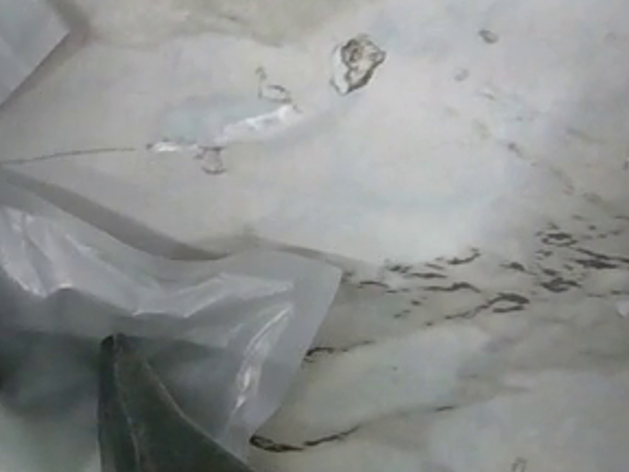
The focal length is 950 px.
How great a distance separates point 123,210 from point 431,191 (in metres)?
0.046

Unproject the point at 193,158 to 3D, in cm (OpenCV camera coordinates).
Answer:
(-1.9, -1.2, 14.5)

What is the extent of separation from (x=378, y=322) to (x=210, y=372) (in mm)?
27

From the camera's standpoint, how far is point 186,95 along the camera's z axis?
14.3cm

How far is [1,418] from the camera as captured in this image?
0.152 metres

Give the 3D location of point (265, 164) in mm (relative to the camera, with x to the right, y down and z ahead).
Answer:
(-8, -11, 145)

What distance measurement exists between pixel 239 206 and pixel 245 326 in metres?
0.019

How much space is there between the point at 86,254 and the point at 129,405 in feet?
0.142

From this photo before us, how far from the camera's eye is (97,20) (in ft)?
0.466

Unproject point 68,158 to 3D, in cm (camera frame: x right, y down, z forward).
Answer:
(-3.9, -1.2, 14.6)

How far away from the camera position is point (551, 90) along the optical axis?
141 millimetres

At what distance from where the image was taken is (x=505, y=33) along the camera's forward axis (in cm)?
14.0

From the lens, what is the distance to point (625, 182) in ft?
0.469

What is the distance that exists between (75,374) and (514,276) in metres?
0.068

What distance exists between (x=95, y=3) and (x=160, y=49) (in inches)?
0.49

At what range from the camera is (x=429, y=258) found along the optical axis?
0.146m

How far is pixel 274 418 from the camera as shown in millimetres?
151

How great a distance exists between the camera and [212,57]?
0.142 m
